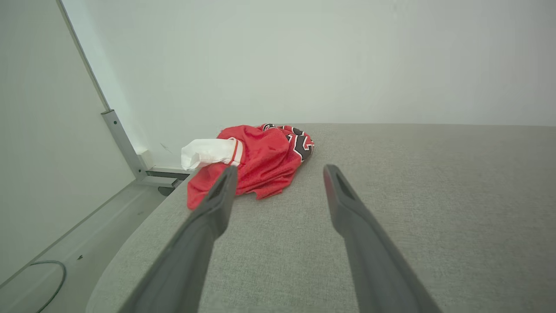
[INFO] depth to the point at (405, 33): 51.8 centimetres
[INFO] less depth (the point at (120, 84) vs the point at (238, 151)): the point at (238, 151)
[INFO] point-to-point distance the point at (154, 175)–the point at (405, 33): 104.0 centimetres
